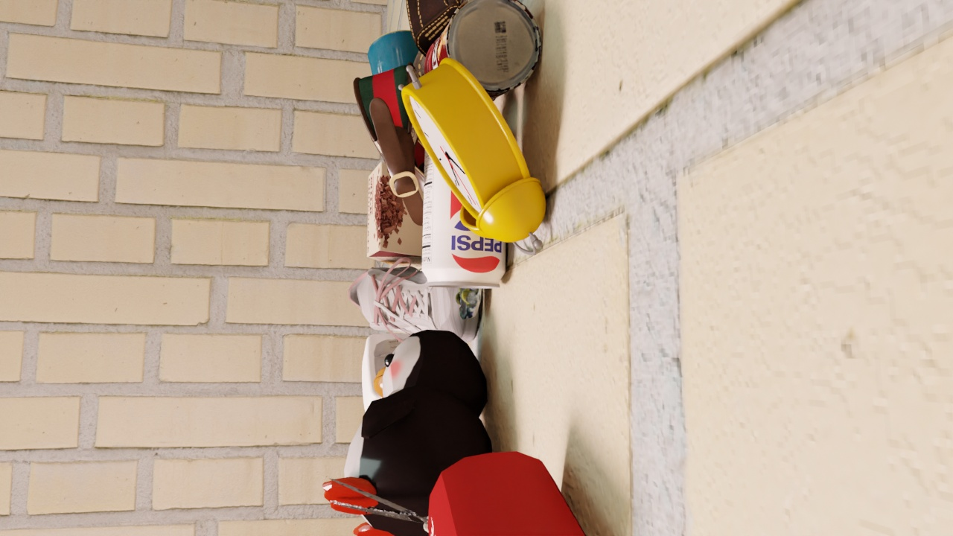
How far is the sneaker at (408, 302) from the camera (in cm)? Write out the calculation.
Opposite edges: (350, 286), (479, 327)
Real span across the view: about 14.9 cm
Span in pixels = sqrt((479 - 350)^2 + (327 - 286)^2) = 135 px
Focal length: about 680 px
Distance from the camera = focal length * real span / span in pixels = 680 * 14.9 / 135 = 75.1 cm
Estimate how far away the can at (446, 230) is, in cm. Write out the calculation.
Opposite edges: (431, 159), (428, 284)
Real span across the view: about 10.5 cm
Span in pixels = sqrt((431 - 428)^2 + (284 - 159)^2) = 125 px
Distance from the camera = focal length * real span / span in pixels = 680 * 10.5 / 125 = 57.1 cm
